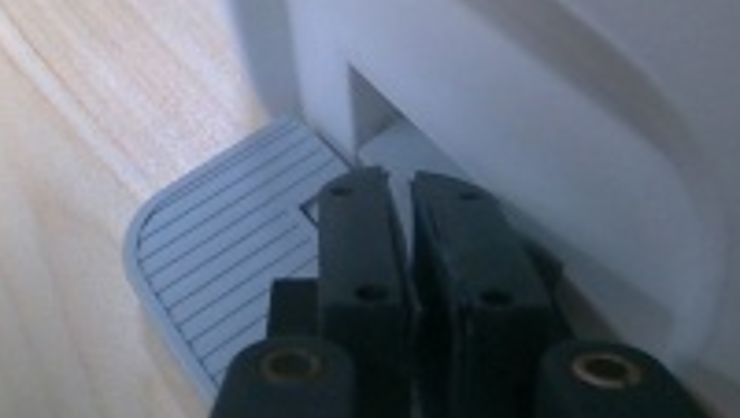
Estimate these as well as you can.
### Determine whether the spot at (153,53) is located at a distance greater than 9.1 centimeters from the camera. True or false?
True

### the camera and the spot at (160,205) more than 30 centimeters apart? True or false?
False

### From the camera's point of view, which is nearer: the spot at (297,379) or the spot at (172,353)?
The spot at (297,379)

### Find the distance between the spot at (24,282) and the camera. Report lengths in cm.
13.1 centimeters

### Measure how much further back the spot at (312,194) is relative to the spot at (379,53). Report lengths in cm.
2.2 centimeters

